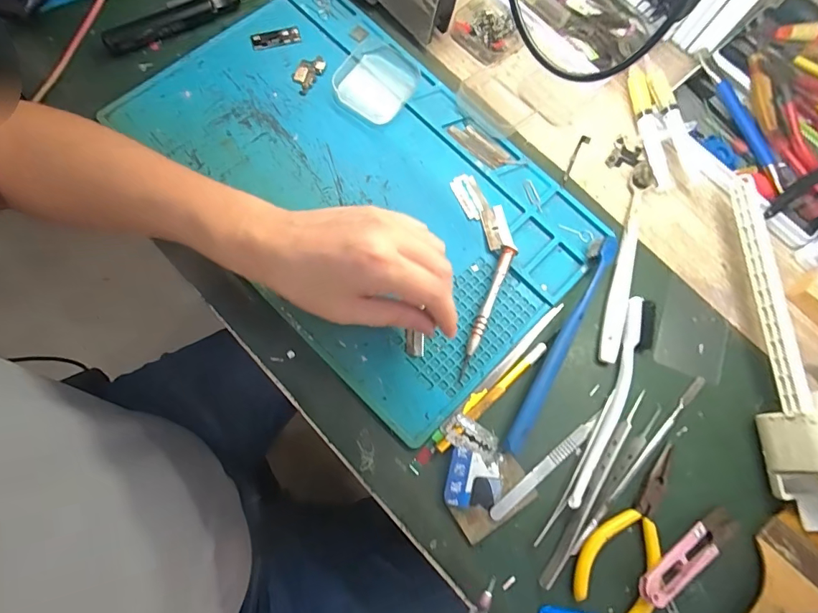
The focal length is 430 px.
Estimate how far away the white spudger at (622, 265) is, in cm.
35.9
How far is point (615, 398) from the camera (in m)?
0.320
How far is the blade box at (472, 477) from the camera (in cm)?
30.7
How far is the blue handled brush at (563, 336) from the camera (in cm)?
33.1
